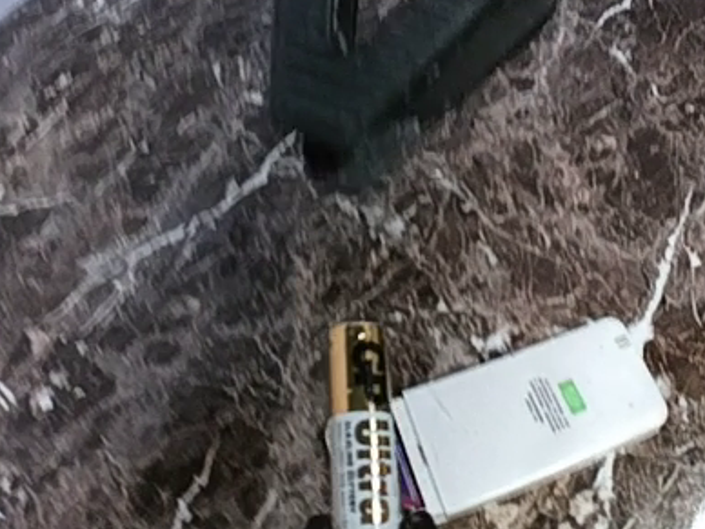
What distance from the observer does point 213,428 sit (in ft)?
0.886

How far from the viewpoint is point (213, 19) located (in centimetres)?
44.2

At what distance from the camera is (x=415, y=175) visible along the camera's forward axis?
1.104 ft

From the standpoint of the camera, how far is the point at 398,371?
27.6 cm

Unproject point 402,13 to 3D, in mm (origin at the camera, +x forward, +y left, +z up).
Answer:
(92, -8, 39)

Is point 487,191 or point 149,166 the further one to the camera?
point 149,166

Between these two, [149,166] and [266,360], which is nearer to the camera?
[266,360]

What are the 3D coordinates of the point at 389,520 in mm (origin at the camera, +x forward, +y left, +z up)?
(87, -5, -38)

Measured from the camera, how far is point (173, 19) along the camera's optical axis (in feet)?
1.475

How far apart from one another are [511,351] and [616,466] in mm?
71

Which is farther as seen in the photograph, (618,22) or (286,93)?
(618,22)

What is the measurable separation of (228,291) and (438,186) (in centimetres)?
12.4

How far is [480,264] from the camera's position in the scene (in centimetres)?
30.1

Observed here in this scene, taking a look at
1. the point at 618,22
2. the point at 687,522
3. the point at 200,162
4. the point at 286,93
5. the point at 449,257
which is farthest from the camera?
the point at 618,22

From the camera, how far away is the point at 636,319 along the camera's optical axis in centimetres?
27.5

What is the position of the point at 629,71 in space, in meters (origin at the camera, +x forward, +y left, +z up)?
(0.365, -0.181, 0.123)

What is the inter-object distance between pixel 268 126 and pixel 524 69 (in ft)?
0.545

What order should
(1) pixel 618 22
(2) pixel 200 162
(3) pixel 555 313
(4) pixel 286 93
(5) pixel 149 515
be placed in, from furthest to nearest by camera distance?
(1) pixel 618 22
(2) pixel 200 162
(3) pixel 555 313
(5) pixel 149 515
(4) pixel 286 93

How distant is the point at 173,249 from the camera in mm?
326

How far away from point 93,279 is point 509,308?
0.218 meters

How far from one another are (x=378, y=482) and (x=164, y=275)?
252 mm

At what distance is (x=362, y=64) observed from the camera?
0.308 ft

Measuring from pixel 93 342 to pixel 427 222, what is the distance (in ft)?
0.601
